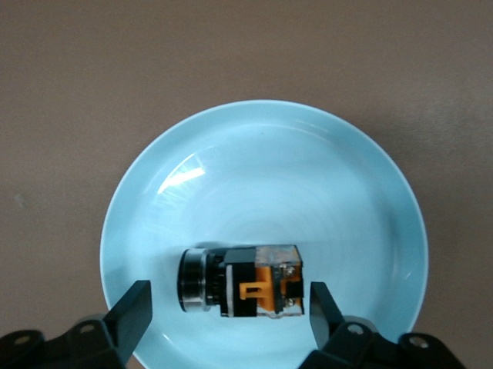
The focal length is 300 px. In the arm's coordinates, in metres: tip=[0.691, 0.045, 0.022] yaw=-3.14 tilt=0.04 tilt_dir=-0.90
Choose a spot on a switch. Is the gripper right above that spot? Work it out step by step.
Switch: at (247, 281)
Going straight down, the gripper lands at: (230, 300)
Gap right in the image ~ 0.010 m
Gap up in the image ~ 0.016 m
Image right, in the arm's axes = (cos(yaw), sin(yaw)) = (cos(-3.14), sin(-3.14)) = (-1.000, -0.002)
Image up, in the arm's axes = (-sin(yaw), cos(yaw)) = (0.002, -1.000)
Move = gap right * image right + gap up * image up = 0.010 * (-1.000, -0.002) + 0.016 * (0.002, -1.000) = (-0.010, -0.016) m
Goal = tip + move = (0.691, 0.045) + (-0.010, -0.016) = (0.681, 0.029) m
Length of the move = sqrt((-0.010)**2 + (-0.016)**2) = 0.019 m
Lined up (within 0.02 m)? 0.019 < 0.02, so yes
